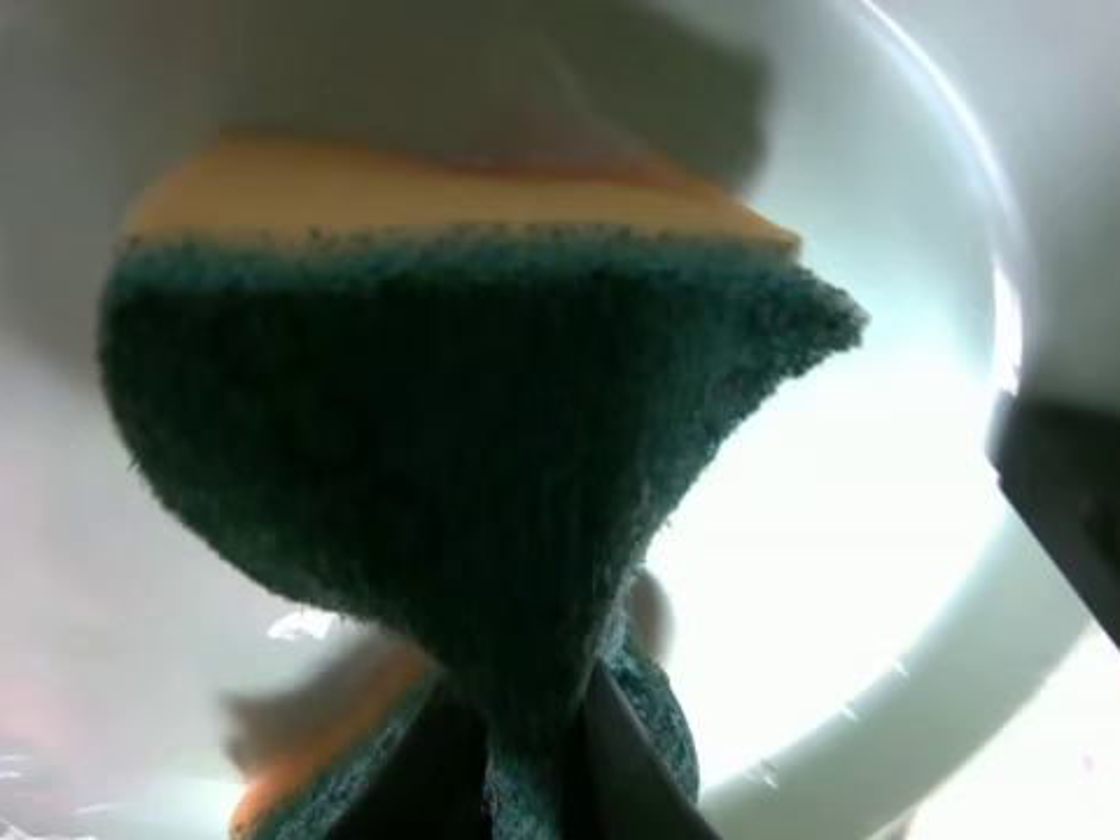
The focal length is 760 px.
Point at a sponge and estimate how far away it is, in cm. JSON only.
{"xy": [442, 360], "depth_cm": 6.9}
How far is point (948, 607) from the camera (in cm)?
14.0
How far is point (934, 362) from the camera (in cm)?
10.8
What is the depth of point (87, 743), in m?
0.111
